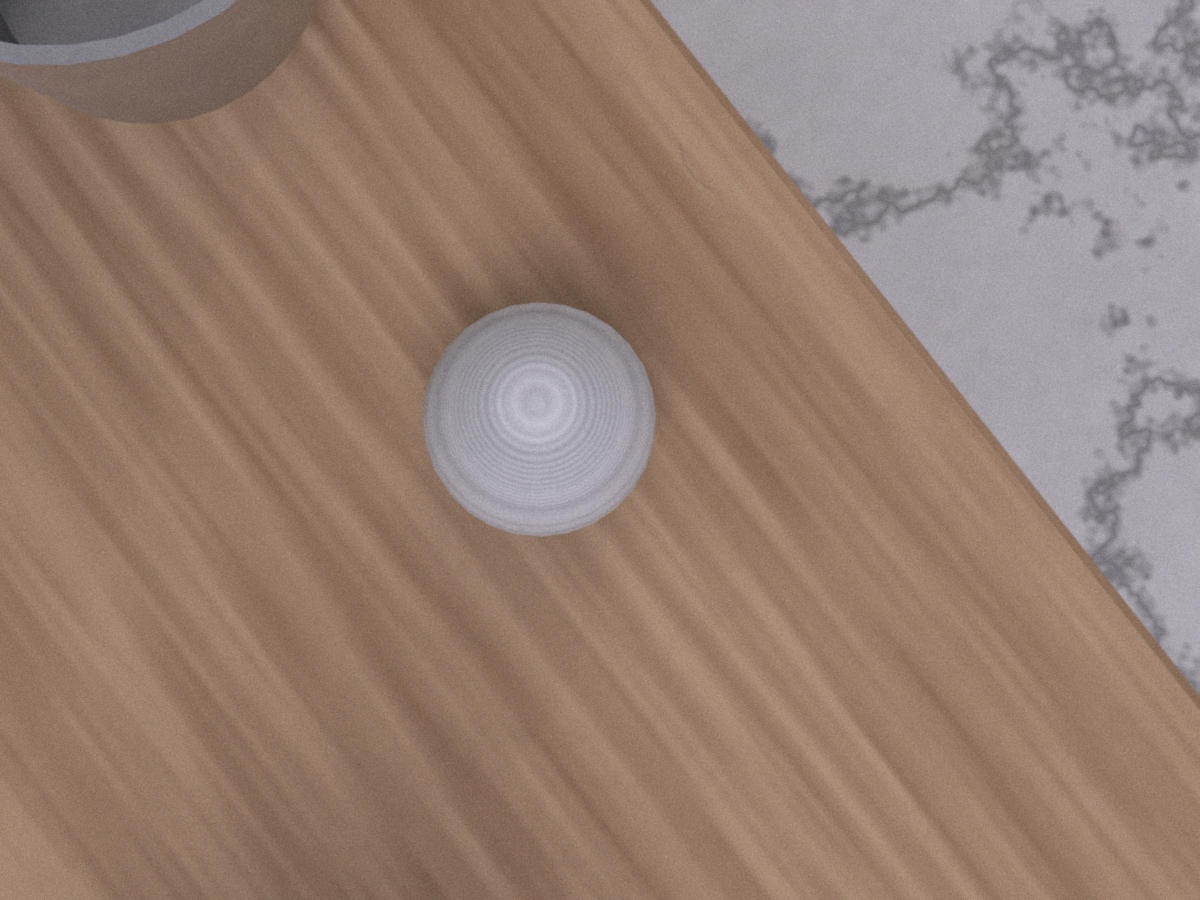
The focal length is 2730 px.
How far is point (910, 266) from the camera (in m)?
1.344
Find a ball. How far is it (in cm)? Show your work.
Position in the image: (539, 419)
Edge pixels: (502, 529), (575, 309)
Size in pixels = √((575 - 502)² + (529 - 309)²) = 232 px
Physical size ≈ 3.9 cm
Depth = focal length · physical size / size in pixels = 2730 · 3.9 / 232 = 45.9 cm
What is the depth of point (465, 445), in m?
0.451
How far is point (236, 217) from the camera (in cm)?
49.1
